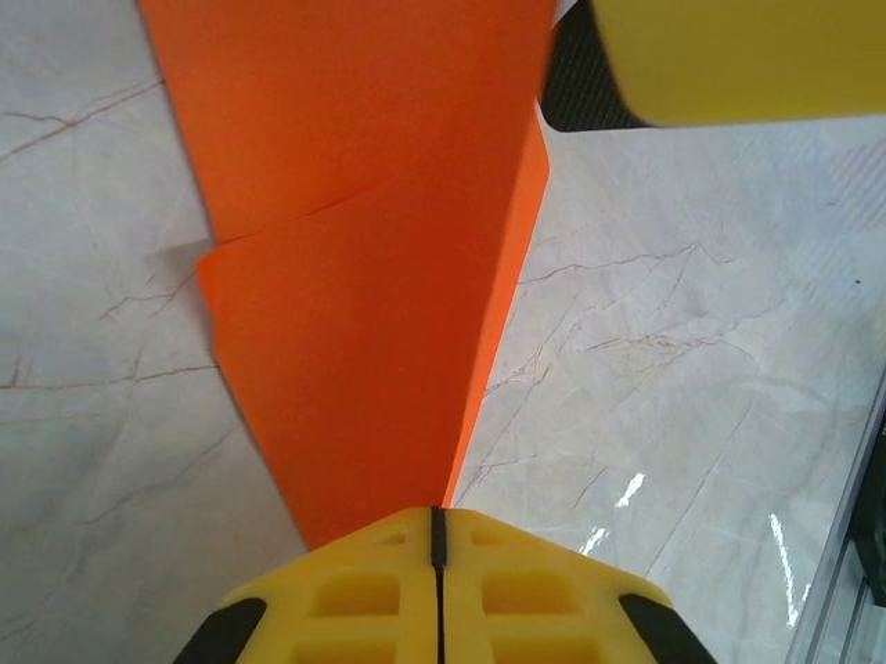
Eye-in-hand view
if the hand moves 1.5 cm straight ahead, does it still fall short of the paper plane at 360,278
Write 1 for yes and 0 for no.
1
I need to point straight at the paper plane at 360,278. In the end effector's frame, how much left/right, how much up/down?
Left by 1.5 cm / up by 3.7 cm.
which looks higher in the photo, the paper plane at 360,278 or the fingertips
The paper plane at 360,278.
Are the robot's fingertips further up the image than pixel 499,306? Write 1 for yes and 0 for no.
0.
